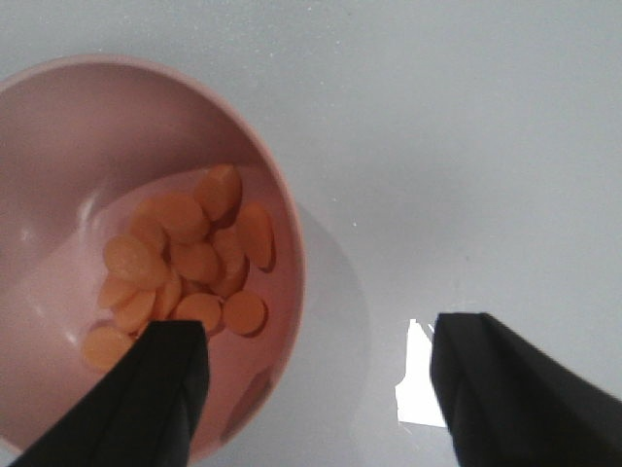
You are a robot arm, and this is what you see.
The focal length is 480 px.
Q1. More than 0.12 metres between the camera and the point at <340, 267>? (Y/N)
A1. Y

